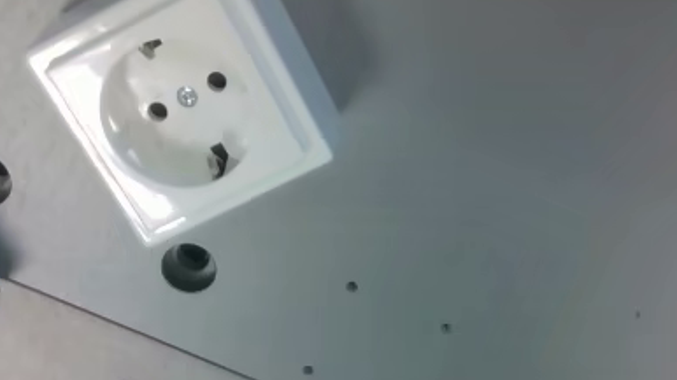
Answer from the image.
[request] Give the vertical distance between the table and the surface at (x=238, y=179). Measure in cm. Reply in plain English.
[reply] It's 5.1 centimeters up.
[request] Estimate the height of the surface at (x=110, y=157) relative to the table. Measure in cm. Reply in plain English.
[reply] Its height is 5.0 centimeters.
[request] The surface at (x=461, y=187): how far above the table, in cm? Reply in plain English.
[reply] Its height is 0.0 centimeters.
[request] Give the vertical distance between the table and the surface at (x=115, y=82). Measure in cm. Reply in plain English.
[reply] It's 4.7 centimeters up.
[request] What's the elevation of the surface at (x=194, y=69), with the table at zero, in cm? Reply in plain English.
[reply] Its height is 3.4 centimeters.
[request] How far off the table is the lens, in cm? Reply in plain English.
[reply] The camera is at 32.9 centimeters.
